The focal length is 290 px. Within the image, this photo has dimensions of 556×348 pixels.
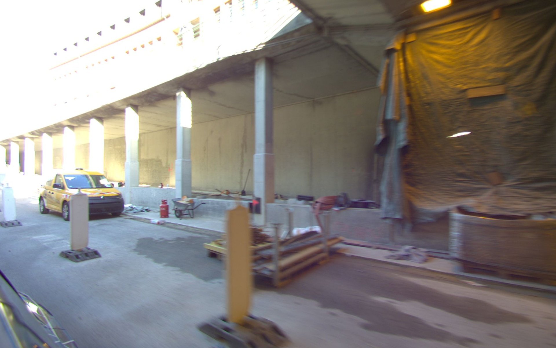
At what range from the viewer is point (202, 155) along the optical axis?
1763 cm

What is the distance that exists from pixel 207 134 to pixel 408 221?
13864mm

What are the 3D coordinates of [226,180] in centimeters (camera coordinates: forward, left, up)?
(1626, 264, -40)

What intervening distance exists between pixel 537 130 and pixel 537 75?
2.76 ft

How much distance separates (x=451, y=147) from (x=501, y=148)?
28.2 inches

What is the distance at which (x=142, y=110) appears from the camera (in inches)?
596

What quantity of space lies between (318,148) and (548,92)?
27.9 ft

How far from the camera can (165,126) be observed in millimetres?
19179

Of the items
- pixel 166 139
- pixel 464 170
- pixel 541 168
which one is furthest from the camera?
pixel 166 139

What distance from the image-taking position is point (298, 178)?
13.2 m

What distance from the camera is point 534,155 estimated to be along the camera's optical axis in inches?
177

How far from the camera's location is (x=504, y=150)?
15.6 ft

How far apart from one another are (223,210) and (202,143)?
363 inches

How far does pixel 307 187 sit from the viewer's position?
12.9m

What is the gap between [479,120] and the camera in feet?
16.5

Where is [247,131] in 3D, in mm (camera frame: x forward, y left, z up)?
(15370, 1388, 2137)

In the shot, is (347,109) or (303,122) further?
(303,122)

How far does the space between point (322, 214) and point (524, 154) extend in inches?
148

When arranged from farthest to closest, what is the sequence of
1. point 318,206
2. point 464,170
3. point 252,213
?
point 252,213 → point 318,206 → point 464,170

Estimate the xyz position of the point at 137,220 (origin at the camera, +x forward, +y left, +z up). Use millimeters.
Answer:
(10165, 4773, -1626)

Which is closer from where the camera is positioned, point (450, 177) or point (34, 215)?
point (450, 177)

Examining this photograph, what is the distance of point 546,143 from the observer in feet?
14.6

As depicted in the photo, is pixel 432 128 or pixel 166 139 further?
pixel 166 139
